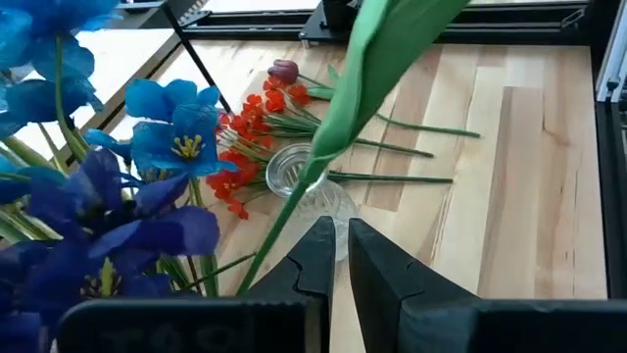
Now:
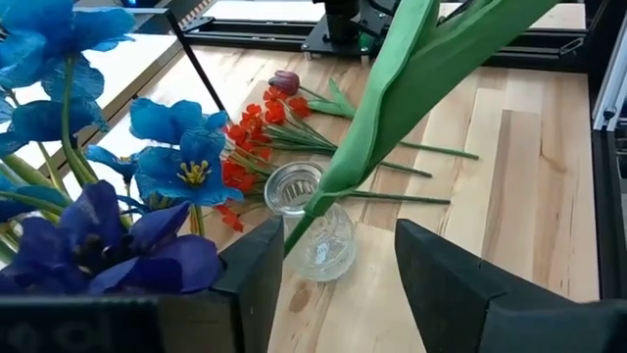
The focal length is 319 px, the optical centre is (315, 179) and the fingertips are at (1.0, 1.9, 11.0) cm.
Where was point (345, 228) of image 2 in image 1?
[348, 210]
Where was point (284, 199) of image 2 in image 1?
[285, 181]
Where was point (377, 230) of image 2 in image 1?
[381, 212]
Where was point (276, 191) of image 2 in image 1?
[277, 173]
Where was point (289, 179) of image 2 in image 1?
[289, 162]
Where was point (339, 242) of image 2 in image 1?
[342, 224]
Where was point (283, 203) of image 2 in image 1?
[284, 184]
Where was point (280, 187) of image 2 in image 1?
[281, 170]
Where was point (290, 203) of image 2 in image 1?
[292, 185]
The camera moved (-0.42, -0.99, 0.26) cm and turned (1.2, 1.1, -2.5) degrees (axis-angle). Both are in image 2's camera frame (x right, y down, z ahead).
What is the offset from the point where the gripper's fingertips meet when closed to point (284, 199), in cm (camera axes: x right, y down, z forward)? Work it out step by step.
Same point in image 1: (285, 181)
Lens distortion: small
With the camera's turn undone = (285, 181) rotated by (-1.2, -1.1, 2.5) degrees = (279, 186)
Parallax in y = 186 - 199 = -13 px
Pixels from centre = 186 - 179 = 7 px
Depth = (focal length * move down - pixels from centre * move ahead) / parallax = (319 * (-0.99) - 7 * 0.26) / (-13) = (-315.81 - 1.82) / (-13) = -317.63 / (-13) = 24.4 cm
Right of the camera = (x - centre x) * depth / focal length = (284 - 315) * 24.4 / 319 = -2.4 cm
Down from the camera = (y - centre y) * depth / focal length = (199 - 179) * 24.4 / 319 = 1.5 cm
Offset = (right, down, depth) - fingertips = (-2.4, 1.5, 24.4) - (1.0, 1.9, 11.0) = (-3.4, -0.4, 13.4) cm
Between the fingers? no
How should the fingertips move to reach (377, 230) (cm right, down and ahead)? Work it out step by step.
Same point in image 1: (381, 212)
Lens distortion: small
With the camera's turn undone = (381, 212) rotated by (-1.2, -1.1, 2.5) degrees = (373, 221)
Parallax in y = 221 - 230 = -9 px, too small to triangulate
Estimated depth ~ 34.8 cm
Right of the camera = (x - centre x) * depth / focal length = (377 - 315) * 34.8 / 319 = 6.8 cm
Down from the camera = (y - centre y) * depth / focal length = (230 - 179) * 34.8 / 319 = 5.6 cm
Offset = (right, down, depth) - fingertips = (6.8, 5.6, 34.8) - (1.0, 1.9, 11.0) = (5.8, 3.7, 23.8) cm
Between the fingers? no
